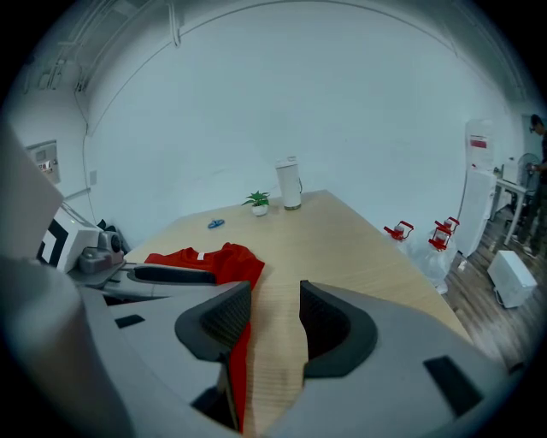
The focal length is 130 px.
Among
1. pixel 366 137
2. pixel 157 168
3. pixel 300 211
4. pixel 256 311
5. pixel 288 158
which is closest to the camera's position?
pixel 256 311

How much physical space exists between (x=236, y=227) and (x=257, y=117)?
56.2 cm

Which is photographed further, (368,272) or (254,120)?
(254,120)

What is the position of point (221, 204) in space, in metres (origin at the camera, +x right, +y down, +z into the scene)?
(-0.329, -0.088, 0.774)

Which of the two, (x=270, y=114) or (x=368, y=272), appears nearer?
(x=368, y=272)

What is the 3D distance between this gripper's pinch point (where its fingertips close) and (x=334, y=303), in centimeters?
5.9

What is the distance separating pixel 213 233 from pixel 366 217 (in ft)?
2.841

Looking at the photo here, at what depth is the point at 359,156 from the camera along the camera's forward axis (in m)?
0.590

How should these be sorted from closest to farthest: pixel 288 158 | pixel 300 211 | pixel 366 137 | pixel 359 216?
1. pixel 359 216
2. pixel 288 158
3. pixel 300 211
4. pixel 366 137

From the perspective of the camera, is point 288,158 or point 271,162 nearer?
point 288,158

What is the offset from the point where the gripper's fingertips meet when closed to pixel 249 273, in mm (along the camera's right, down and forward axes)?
(-35, 38, 99)

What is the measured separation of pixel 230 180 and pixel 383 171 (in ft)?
2.967

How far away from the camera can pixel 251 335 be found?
130mm

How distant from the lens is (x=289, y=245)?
29.5 cm

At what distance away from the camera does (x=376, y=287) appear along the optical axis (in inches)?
5.86

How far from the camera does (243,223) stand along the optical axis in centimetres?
47.1

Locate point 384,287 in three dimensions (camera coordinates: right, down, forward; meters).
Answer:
(0.164, 0.102, 0.145)

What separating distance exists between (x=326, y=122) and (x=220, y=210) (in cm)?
75.9

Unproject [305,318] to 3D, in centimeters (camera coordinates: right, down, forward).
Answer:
(2.7, 8.5, 9.3)

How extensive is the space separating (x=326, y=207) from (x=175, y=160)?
0.916m

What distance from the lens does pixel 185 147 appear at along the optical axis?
2.081 feet

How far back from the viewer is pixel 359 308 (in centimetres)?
5.6

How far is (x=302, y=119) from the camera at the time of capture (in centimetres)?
54.6

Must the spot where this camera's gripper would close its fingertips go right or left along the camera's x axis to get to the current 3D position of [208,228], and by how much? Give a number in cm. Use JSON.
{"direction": "left", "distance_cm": 25.8}

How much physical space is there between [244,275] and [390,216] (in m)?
0.988

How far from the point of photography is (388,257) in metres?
0.190

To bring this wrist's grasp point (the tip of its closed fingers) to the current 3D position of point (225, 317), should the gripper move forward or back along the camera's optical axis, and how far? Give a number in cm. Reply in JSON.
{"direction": "back", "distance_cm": 3.6}
